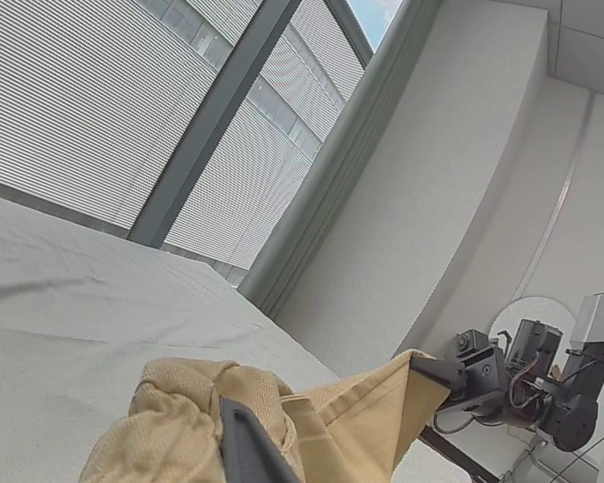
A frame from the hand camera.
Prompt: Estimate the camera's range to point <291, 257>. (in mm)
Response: 2124 mm

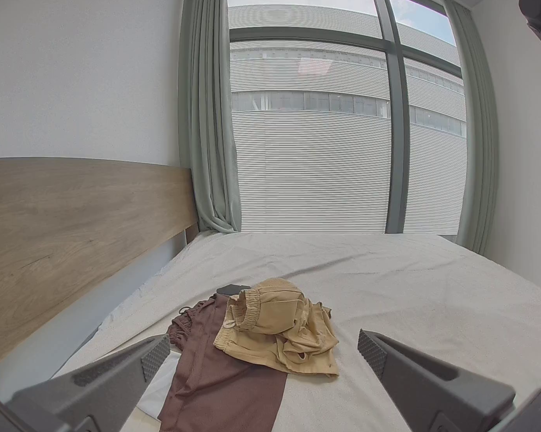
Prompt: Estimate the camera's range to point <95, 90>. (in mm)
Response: 498 mm

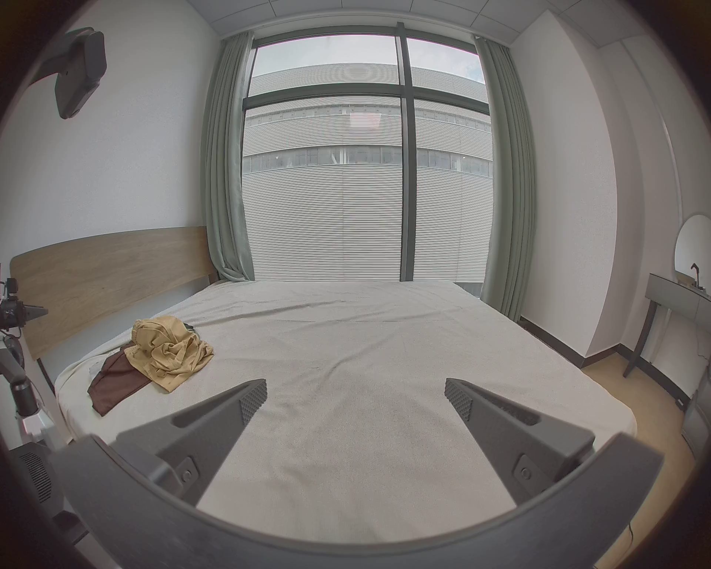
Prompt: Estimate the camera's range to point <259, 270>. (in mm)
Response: 1543 mm

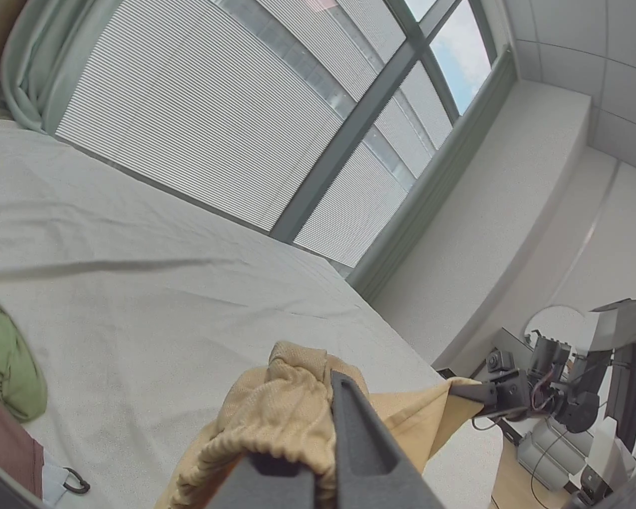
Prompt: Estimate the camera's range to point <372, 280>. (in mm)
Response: 2089 mm

